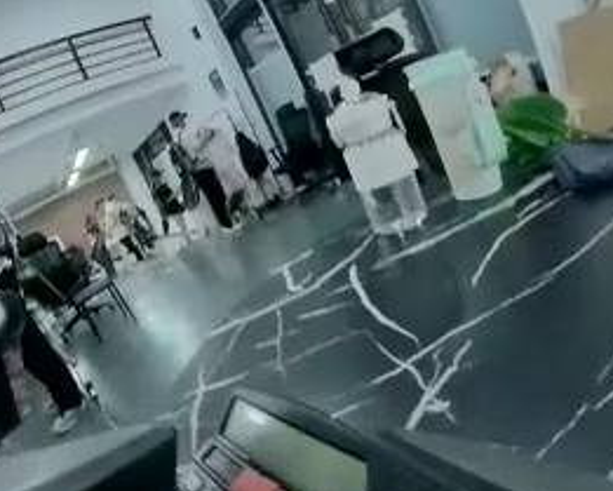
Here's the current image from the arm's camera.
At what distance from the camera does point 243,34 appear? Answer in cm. 415.2 cm.
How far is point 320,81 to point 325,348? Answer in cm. 400.0 cm.
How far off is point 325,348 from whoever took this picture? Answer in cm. 29.7 cm.
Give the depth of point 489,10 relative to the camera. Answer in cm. 251.8 cm.
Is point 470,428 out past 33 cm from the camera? No.
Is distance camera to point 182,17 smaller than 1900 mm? No.
